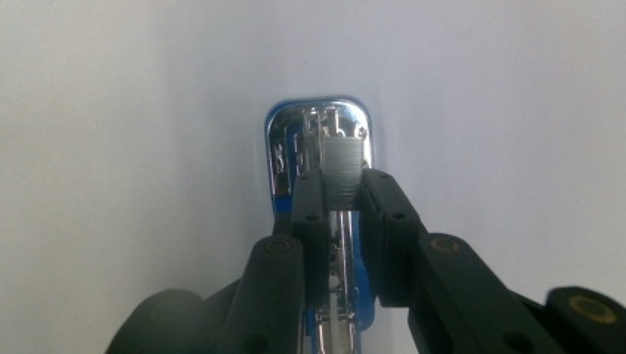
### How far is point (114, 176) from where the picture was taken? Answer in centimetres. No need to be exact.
About 18 cm.

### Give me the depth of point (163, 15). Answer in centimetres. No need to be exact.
About 17 cm.

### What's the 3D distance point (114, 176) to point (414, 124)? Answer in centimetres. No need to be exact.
About 17 cm.

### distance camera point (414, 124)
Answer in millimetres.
About 180 mm.

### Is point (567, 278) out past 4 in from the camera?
Yes.

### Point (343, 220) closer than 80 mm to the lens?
No.

